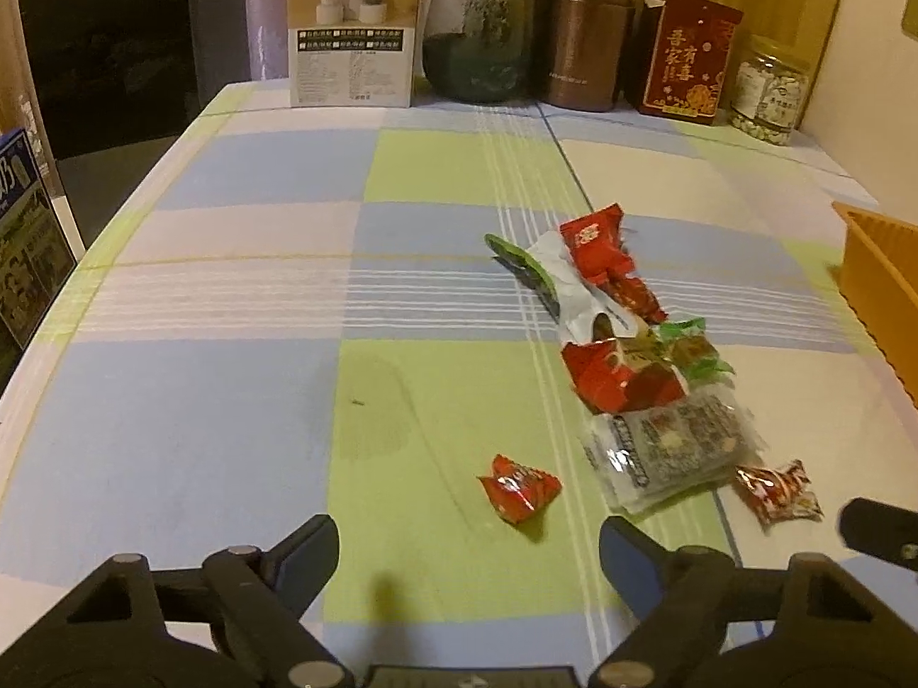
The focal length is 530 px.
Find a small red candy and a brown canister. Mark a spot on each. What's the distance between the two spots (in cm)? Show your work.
Small red candy: pixel (519, 492), depth ≈ 20.1 cm
Brown canister: pixel (585, 6), depth ≈ 45.5 cm
Offset in the image plane ≈ 47.6 cm
Depth offset = 45.5 - 20.1 = 25.4 cm
Total distance = √(offset in the image plane² + depth offset²) = √(47.6² + 25.4²) = 54.0 cm
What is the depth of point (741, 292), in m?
0.336
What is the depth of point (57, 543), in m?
0.177
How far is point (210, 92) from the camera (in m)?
0.619
